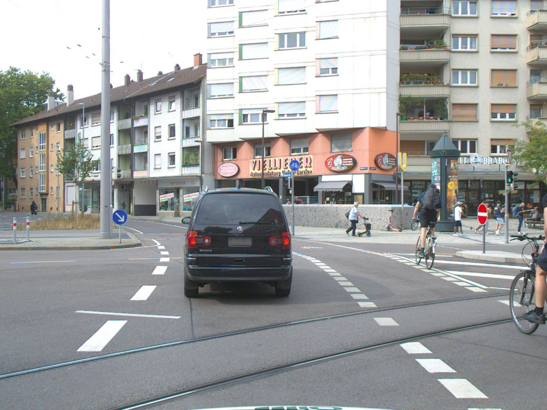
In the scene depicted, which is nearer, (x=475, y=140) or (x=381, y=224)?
(x=381, y=224)

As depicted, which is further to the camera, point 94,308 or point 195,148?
point 195,148

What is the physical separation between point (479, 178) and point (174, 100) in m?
30.8

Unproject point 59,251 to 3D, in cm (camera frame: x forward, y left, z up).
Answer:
(1872, 726, -150)

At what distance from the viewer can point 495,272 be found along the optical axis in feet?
40.5

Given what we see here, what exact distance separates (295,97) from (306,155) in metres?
4.64

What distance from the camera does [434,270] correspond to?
12684 millimetres

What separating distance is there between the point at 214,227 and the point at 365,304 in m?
2.58

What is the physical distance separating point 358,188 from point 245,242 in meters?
35.5

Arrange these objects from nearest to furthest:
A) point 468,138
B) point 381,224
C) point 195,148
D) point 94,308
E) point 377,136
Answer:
point 94,308 → point 381,224 → point 377,136 → point 468,138 → point 195,148

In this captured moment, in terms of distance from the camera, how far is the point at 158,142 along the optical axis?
193ft

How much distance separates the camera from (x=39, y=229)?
30839 millimetres

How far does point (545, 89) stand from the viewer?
44703 millimetres

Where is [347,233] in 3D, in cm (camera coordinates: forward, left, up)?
(3060, -411, -149)

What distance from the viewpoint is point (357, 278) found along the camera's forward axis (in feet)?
36.8

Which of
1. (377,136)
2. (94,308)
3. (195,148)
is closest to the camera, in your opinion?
(94,308)

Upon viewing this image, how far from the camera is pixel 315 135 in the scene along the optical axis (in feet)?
150

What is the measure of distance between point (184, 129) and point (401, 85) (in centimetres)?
2250

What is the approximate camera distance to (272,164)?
49043 mm

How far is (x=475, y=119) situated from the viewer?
46.2m

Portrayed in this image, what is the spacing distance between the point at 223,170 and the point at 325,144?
12485mm

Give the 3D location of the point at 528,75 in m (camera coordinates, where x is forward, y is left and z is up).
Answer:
(46.21, -21.30, 10.33)

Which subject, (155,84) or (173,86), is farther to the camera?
(155,84)
